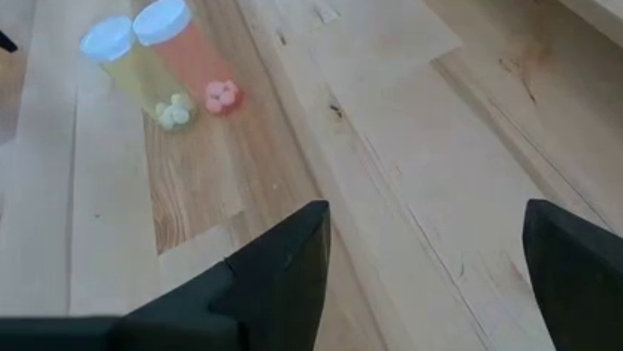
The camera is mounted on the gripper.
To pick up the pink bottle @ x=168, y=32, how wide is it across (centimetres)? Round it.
2 centimetres.
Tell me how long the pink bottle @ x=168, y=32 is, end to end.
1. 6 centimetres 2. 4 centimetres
1
